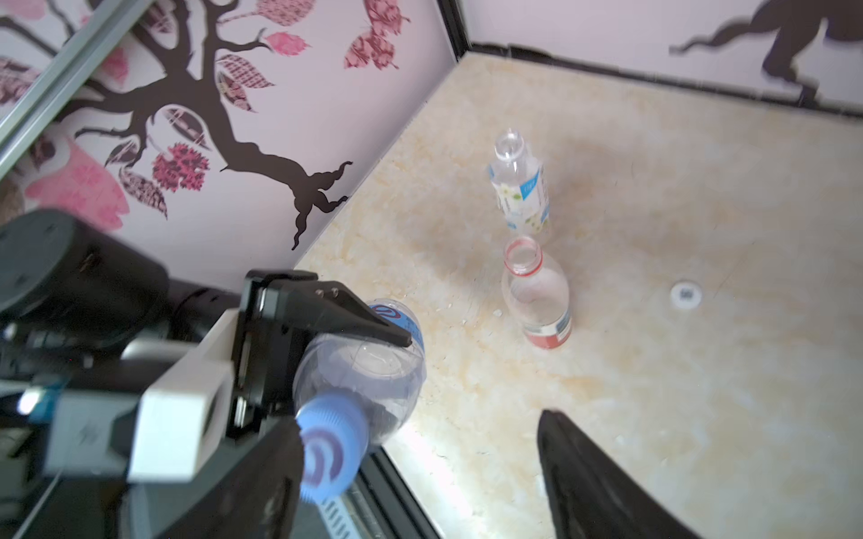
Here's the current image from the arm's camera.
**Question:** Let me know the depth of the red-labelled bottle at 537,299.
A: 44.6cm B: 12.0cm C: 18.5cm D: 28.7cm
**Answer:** D

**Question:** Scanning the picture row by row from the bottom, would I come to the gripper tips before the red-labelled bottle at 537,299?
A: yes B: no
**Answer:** A

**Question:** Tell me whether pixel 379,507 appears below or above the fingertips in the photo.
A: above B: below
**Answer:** B

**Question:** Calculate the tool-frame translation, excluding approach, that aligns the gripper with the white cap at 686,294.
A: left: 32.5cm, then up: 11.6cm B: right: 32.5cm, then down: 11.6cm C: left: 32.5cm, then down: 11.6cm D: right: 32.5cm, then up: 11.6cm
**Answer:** B

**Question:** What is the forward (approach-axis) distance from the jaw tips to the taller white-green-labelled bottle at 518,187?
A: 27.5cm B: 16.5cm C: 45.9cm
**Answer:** A

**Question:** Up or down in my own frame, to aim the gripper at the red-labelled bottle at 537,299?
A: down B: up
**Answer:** A

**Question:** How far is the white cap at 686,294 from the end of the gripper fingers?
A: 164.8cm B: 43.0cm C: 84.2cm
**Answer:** B

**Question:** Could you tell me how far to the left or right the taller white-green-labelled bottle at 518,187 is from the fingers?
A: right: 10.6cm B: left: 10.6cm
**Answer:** A

